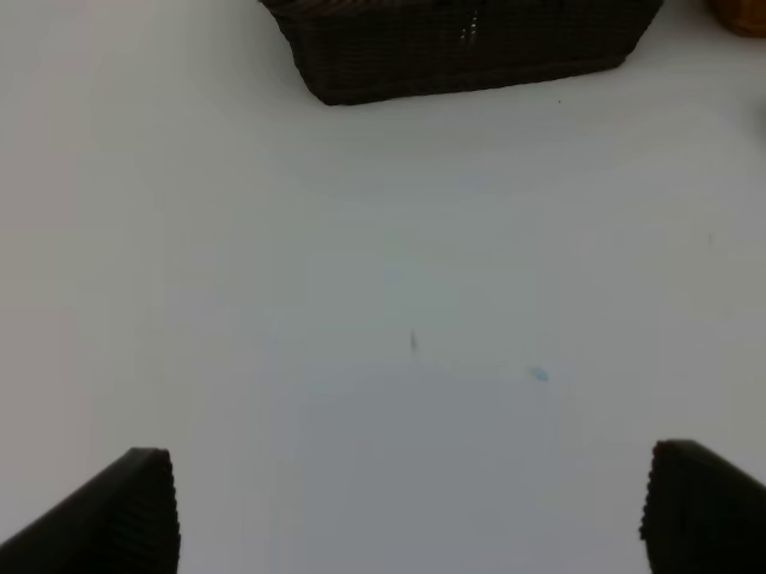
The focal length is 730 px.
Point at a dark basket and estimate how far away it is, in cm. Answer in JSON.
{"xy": [360, 50], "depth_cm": 48.1}
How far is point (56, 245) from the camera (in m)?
0.46
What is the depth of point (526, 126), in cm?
52.0
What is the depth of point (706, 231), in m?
0.46
